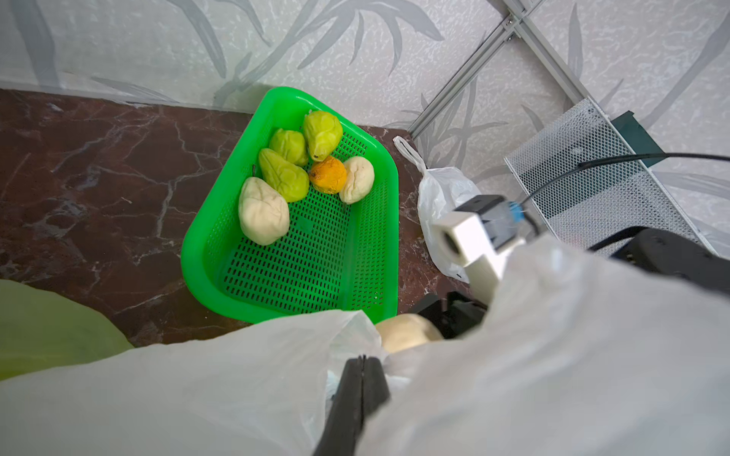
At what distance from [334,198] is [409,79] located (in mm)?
400

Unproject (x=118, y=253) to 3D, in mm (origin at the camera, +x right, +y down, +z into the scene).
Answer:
(-284, 29, 296)

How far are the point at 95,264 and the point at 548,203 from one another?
2.524 ft

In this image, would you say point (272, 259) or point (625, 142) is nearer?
point (272, 259)

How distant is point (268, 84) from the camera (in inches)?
19.66

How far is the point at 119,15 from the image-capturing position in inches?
12.70

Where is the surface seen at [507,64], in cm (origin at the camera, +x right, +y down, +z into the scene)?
(38.0, -40.2, 67.5)

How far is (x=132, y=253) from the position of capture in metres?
0.30

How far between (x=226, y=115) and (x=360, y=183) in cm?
26.8

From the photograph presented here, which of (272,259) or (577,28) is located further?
(577,28)

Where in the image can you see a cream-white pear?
[407,337]

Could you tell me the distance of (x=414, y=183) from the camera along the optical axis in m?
0.72

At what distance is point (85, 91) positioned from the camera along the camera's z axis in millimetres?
358

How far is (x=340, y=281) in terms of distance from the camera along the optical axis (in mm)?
438

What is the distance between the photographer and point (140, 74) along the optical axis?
38.5 cm

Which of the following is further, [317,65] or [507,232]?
[317,65]

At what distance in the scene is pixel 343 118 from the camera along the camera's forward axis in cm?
49.0

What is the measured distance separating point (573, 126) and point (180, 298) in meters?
0.75
